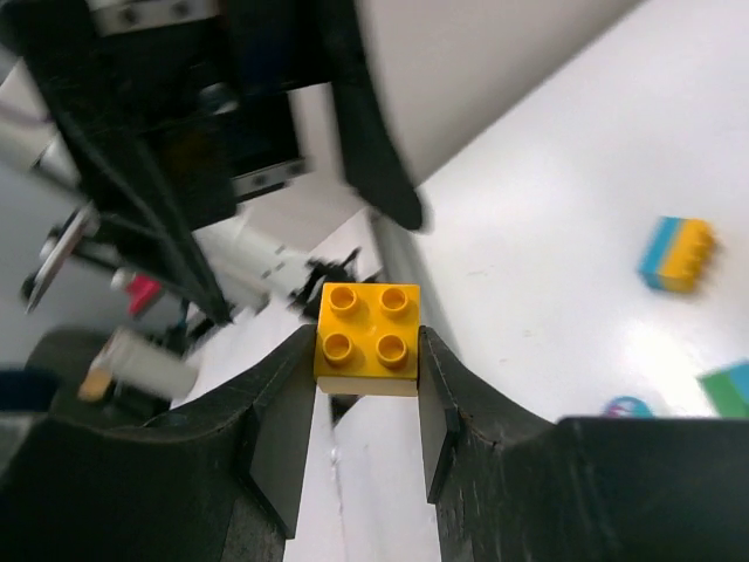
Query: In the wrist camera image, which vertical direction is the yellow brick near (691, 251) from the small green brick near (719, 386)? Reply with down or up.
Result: up
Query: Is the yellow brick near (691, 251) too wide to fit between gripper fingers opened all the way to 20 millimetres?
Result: yes
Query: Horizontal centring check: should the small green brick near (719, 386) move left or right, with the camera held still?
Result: left
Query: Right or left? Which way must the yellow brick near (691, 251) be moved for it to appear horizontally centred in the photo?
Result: left
